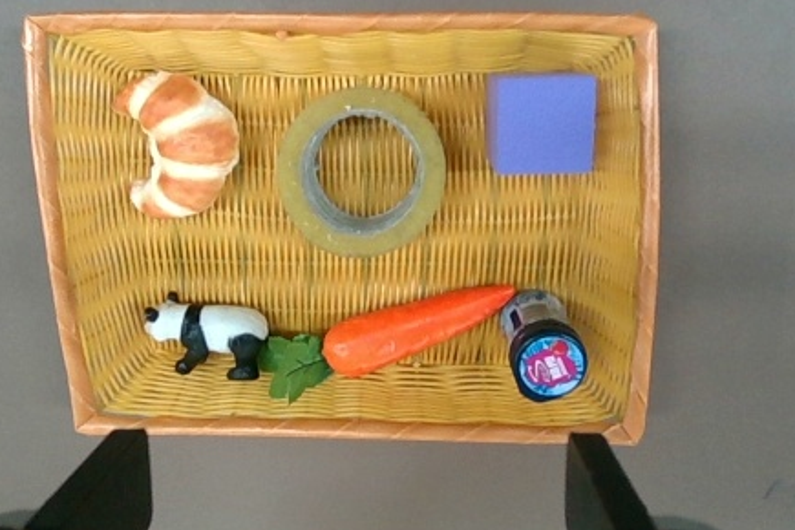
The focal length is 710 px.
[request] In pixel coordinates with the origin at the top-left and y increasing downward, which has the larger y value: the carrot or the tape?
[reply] the carrot
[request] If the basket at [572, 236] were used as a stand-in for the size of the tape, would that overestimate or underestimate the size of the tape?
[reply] overestimate
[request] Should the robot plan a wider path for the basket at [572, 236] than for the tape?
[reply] yes
